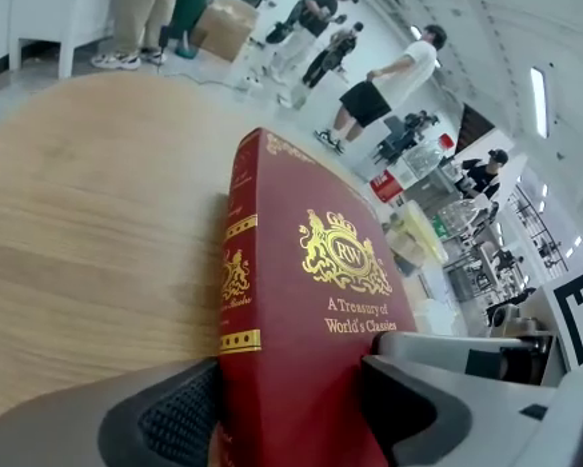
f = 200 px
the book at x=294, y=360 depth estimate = 0.069 m.
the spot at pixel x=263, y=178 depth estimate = 0.111 m.
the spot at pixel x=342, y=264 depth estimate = 0.114 m.
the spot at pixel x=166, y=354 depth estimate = 0.099 m.
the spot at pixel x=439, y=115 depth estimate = 4.236 m.
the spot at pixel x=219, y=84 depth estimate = 1.443 m.
